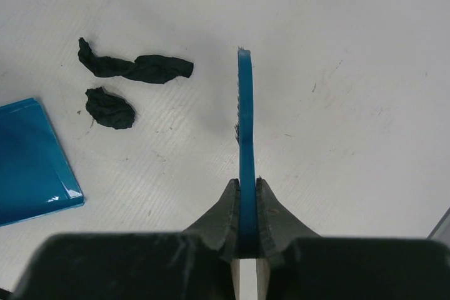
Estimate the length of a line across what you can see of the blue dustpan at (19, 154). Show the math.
Physical size: about 12.8 cm
Edges: (7, 105), (35, 216)
Size in pixels = sqrt((35 - 7)^2 + (216 - 105)^2) = 114 px
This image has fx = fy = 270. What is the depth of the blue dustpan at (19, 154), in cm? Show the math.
Depth = focal length * physical size / size in pixels = 270 * 12.8 / 114 = 30.3 cm
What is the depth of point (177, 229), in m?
0.344
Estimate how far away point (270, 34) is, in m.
0.317
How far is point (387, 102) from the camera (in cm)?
35.9
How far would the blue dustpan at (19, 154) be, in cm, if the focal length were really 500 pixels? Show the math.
Depth = focal length * physical size / size in pixels = 500 * 12.8 / 114 = 56.1 cm
